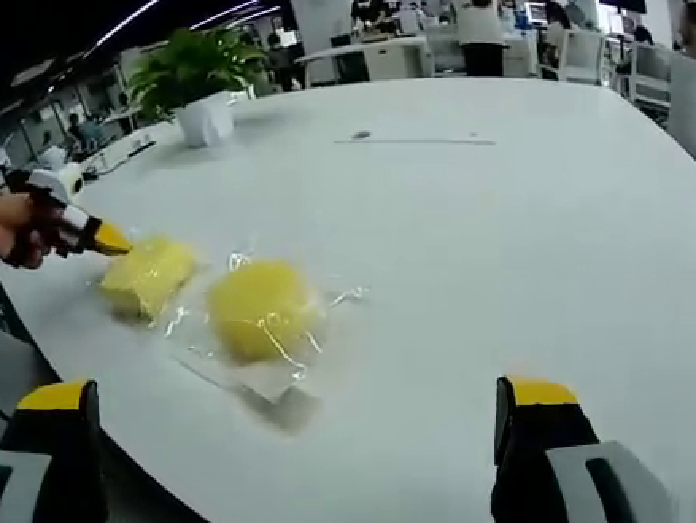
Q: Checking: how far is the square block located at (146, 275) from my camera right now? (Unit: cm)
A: about 29.2cm
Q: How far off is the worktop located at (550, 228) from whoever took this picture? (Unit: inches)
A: about 11.8in
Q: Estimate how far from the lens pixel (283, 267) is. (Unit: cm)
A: about 26.1cm
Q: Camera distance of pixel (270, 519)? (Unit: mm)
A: about 146mm
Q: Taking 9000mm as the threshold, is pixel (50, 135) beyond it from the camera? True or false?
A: false
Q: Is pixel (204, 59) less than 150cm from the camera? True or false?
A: true
